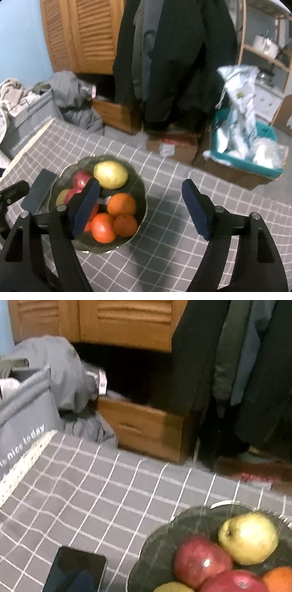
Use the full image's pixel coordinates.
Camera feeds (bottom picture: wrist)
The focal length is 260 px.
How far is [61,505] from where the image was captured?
385 mm

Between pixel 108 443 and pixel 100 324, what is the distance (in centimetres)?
41.4

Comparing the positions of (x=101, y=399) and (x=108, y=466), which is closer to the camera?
(x=108, y=466)

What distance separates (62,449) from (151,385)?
22.52 inches

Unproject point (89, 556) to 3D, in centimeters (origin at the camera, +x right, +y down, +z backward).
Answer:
(-8.2, 14.5, -32.1)

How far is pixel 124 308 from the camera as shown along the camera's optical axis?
661 millimetres

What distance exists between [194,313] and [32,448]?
43.6 centimetres

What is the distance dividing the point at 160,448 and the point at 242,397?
41.4 centimetres

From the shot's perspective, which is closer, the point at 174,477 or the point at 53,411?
the point at 174,477

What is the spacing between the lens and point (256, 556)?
259mm

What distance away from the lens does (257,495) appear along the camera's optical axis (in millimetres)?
371

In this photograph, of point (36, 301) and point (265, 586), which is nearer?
point (265, 586)

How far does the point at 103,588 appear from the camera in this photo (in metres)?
0.29

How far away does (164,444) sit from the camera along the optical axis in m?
0.88

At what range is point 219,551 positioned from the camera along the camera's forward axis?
10.25 inches

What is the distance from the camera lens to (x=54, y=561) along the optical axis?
313 millimetres

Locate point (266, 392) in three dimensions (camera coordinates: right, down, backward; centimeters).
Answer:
(24.1, -11.9, -48.7)
